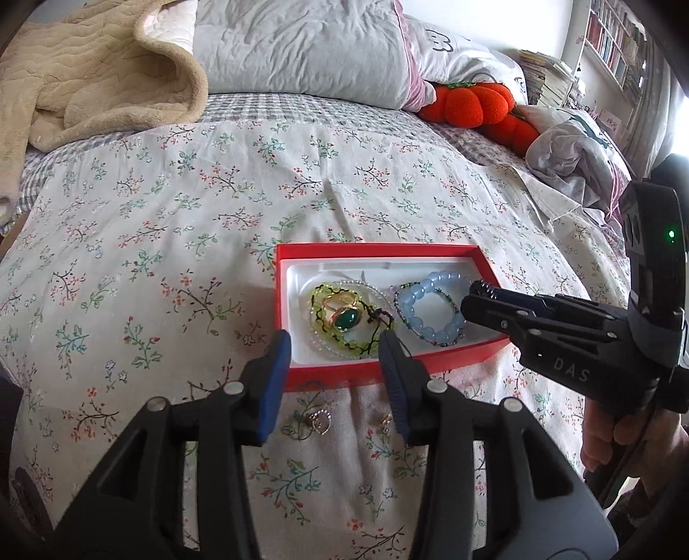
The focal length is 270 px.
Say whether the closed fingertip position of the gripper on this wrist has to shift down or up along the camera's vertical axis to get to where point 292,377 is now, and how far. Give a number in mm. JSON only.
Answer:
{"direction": "down", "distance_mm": 25}

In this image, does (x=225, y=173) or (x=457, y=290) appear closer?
(x=457, y=290)

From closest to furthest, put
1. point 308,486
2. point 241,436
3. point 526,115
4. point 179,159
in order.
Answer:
point 241,436, point 308,486, point 179,159, point 526,115

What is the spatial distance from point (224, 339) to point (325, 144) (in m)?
0.311

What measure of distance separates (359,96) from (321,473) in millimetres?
727

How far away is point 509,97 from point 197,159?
2.980ft

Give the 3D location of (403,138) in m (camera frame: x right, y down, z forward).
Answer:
(0.126, -0.237, 0.420)

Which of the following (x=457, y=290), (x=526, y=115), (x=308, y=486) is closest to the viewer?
(x=308, y=486)

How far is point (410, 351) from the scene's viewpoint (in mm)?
162

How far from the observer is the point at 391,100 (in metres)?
0.572

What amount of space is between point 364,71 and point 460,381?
2.127ft

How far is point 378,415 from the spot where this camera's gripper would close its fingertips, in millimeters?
87

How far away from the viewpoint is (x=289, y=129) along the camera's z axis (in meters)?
0.361

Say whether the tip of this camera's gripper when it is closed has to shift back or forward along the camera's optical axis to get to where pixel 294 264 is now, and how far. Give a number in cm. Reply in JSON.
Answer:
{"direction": "forward", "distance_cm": 6.2}

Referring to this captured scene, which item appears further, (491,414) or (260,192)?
(260,192)

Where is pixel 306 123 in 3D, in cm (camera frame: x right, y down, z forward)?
(-4.2, -23.5, 37.4)

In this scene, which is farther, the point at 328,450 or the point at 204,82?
the point at 204,82

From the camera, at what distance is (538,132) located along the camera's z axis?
1.887 feet

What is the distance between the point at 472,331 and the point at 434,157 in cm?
35.2

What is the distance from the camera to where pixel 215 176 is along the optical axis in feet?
1.074

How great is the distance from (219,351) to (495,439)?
179 mm

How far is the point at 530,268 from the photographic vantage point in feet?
1.007

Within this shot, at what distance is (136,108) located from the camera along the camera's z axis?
30.2 centimetres

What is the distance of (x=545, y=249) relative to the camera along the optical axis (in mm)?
341

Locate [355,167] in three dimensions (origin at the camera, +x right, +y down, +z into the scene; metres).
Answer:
(0.034, -0.155, 0.374)

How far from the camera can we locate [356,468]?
144 mm

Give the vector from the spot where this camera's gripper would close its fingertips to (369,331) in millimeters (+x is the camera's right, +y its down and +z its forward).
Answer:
(25, 5, 40)
